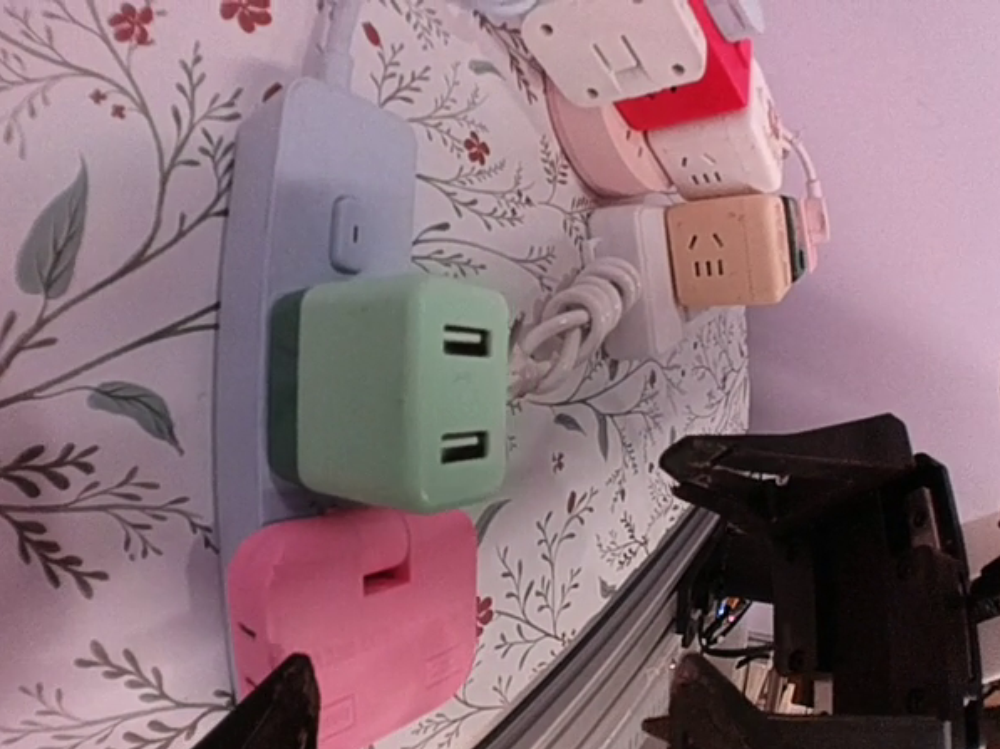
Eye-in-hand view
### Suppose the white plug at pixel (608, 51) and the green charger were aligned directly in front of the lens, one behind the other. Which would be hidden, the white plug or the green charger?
the white plug

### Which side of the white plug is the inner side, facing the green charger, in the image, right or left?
left

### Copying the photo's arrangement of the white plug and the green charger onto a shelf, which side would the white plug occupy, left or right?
right

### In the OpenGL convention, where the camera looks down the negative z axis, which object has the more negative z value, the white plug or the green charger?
the white plug

